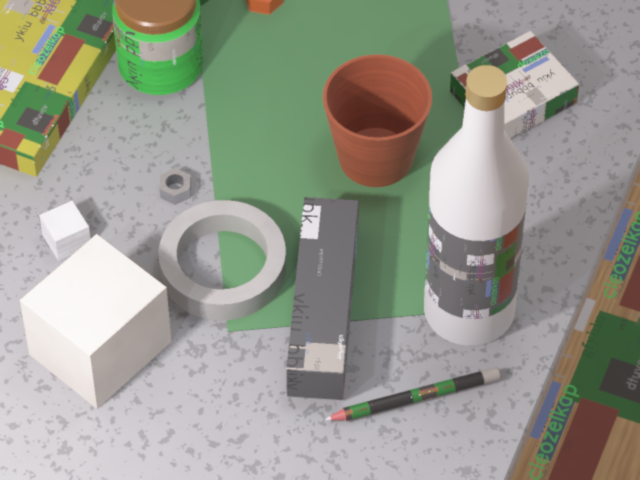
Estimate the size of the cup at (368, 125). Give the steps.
Physical size ≈ 11.1 cm
Edges: (351, 179), (390, 56)
Apparent size = √((390 − 351)² + (179 − 56)²) = 129 px
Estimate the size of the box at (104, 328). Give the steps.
Physical size ≈ 11.1 cm
Edges: (53, 271), (141, 368)
Apparent size = √((141 − 53)² + (368 − 271)²) = 131 px
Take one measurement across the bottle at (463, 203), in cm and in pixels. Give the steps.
Physical size ≈ 7.5 cm
Edges: (429, 200), (525, 210)
Apparent size = √((525 − 429)² + (210 − 200)²) = 97 px
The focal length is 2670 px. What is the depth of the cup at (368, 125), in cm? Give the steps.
Distance = focal length × physical size ÷ apparent size = 2670 × 11.1 ÷ 129 = 229.7 cm
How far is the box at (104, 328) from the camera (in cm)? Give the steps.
Distance = focal length × physical size ÷ apparent size = 2670 × 11.1 ÷ 131 = 226.2 cm
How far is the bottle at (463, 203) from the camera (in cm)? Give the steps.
Distance = focal length × physical size ÷ apparent size = 2670 × 7.5 ÷ 97 = 206.4 cm
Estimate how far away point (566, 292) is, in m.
2.23
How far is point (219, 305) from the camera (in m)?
2.19
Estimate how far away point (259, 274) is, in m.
2.21
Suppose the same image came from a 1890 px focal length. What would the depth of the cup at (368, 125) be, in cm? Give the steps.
Distance = focal length × physical size ÷ apparent size = 1890 × 11.1 ÷ 129 = 162.6 cm
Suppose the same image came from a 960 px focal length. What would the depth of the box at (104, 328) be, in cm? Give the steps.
Distance = focal length × physical size ÷ apparent size = 960 × 11.1 ÷ 131 = 81.3 cm
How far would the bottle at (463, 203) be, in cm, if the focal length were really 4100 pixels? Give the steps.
Distance = focal length × physical size ÷ apparent size = 4100 × 7.5 ÷ 97 = 317.0 cm
